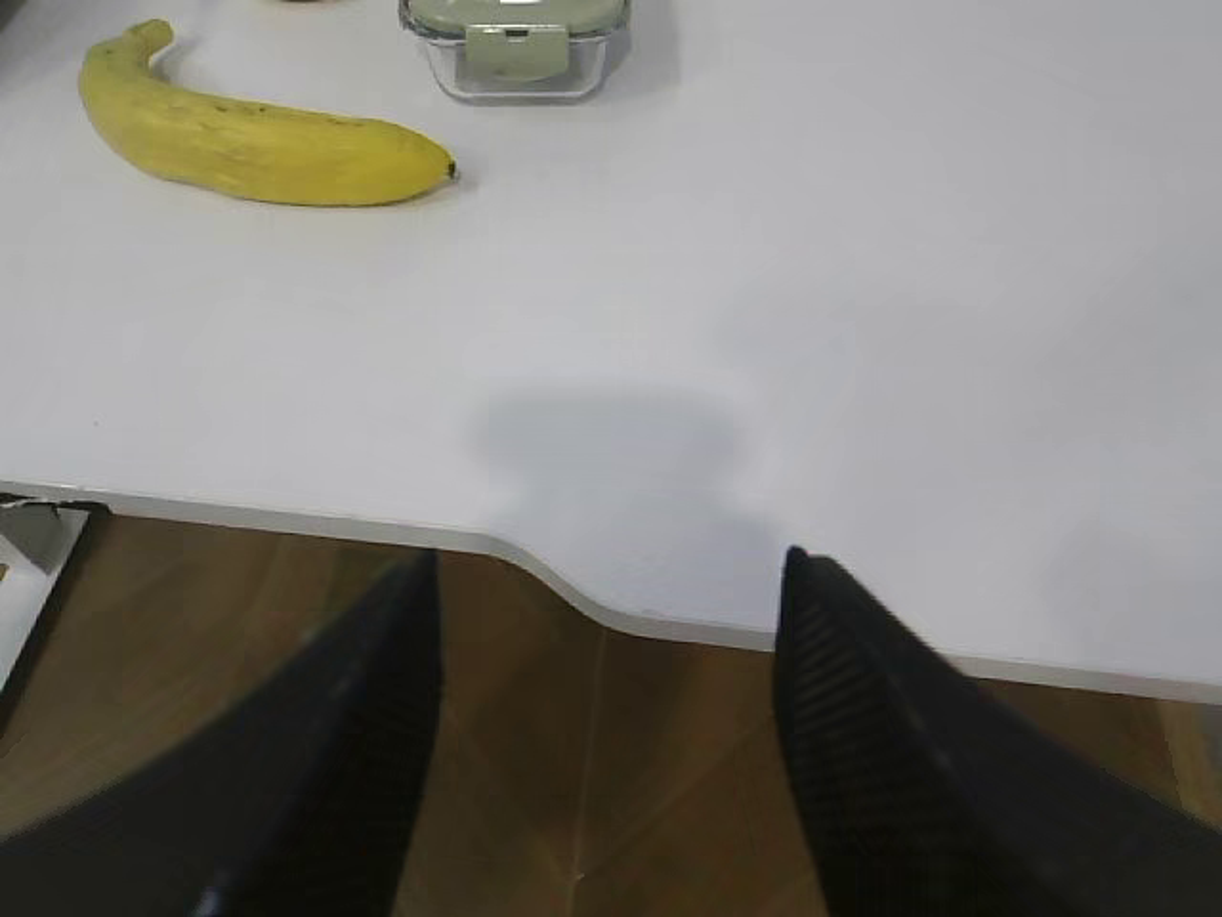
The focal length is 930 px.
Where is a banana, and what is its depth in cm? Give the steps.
Position in the image: (235, 148)
Edges: (84, 65), (392, 201)
Apparent size = sqrt((392 - 84)**2 + (201 - 65)**2) = 337 px
Actual size ~ 15.6 cm
Distance = focal length * actual size / apparent size = 930 * 15.6 / 337 = 43.1 cm
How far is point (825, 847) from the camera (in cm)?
10.3
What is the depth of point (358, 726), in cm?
8.6
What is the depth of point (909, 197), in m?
0.443
